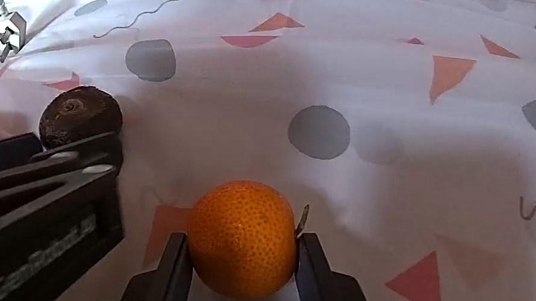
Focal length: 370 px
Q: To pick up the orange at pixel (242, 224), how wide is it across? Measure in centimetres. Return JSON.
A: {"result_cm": 3}
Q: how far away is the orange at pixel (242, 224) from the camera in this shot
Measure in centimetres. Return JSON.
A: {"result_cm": 11}
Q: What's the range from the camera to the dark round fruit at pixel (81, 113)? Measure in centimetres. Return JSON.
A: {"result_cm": 17}
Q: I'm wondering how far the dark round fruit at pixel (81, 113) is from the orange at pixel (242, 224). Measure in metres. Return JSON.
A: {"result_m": 0.11}
